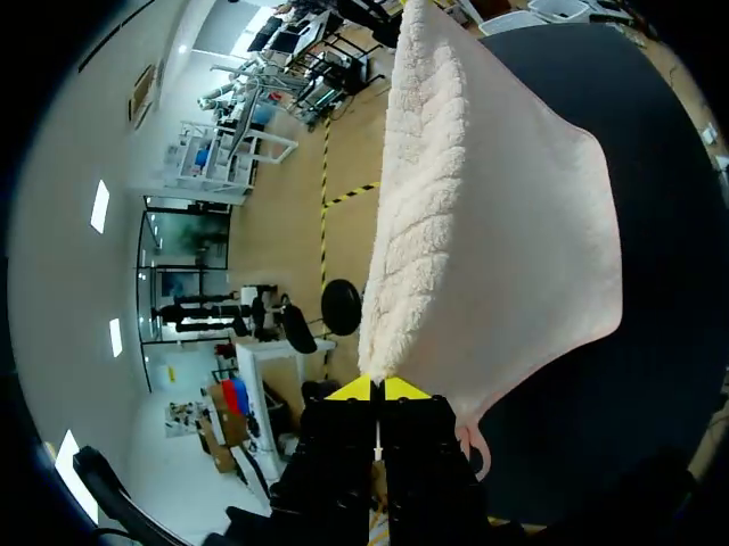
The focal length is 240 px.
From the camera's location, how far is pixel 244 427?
1.939 m

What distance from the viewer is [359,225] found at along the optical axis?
164.2 cm

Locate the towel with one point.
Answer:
(489,217)

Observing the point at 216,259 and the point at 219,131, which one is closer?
the point at 219,131

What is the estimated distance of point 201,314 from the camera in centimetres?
204.8

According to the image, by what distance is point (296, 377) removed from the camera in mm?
2231

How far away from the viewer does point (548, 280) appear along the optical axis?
0.481ft

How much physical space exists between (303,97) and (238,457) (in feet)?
10.545

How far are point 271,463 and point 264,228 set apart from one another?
2607 mm

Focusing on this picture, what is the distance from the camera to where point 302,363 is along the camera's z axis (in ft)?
6.097

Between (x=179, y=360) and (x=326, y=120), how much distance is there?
15.382 feet

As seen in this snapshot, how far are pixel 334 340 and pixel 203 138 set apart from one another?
356.9 centimetres

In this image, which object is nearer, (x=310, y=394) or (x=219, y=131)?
(x=310, y=394)

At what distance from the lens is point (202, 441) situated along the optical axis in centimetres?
195.1

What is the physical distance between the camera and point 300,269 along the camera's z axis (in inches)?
85.24

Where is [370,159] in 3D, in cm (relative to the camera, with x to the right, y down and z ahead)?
(-2.1, -87.2, 157.5)

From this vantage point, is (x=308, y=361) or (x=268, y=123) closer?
(x=308, y=361)

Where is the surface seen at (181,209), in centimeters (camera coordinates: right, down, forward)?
(-353.8, -132.1, 325.8)
